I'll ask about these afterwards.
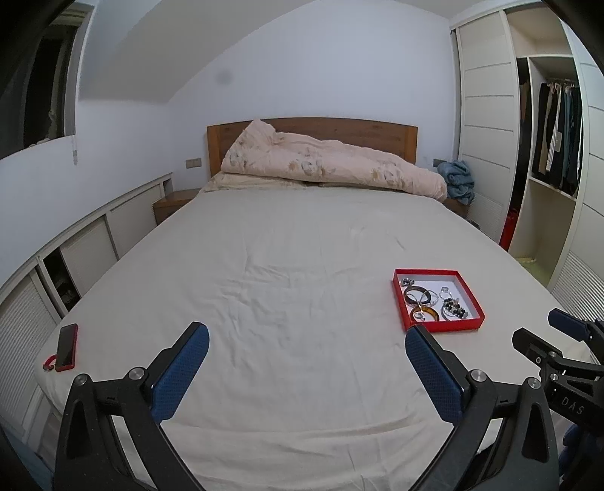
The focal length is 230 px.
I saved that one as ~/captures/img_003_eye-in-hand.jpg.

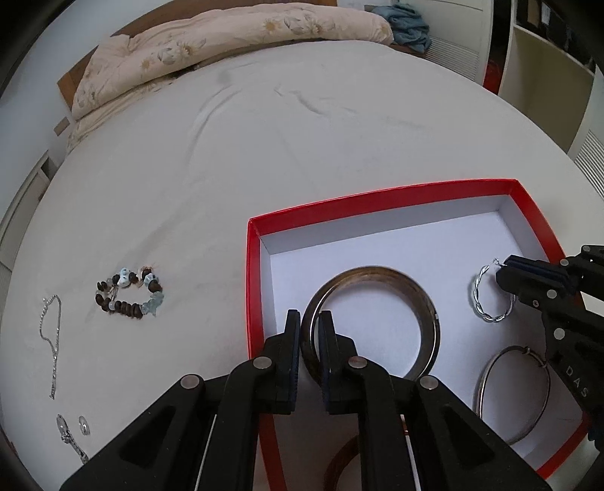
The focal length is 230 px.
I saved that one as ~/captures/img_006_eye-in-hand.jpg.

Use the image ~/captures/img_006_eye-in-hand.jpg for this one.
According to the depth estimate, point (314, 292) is 0.135 m from the camera.
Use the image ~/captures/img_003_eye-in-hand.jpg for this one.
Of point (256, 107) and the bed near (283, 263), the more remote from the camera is point (256, 107).
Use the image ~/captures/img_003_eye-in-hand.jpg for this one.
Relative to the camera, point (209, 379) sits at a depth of 0.353 m.
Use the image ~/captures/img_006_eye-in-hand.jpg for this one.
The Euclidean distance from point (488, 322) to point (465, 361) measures 0.031 m.
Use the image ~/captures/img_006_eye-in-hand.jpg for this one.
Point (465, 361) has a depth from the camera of 0.100 m.
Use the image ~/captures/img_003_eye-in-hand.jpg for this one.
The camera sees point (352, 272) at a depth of 0.660 m.
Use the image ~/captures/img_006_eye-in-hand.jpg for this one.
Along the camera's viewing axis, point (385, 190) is 0.123 m out.
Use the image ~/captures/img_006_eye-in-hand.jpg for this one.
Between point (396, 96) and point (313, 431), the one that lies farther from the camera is point (396, 96).
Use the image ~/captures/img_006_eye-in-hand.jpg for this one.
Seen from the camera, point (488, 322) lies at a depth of 0.108 m.
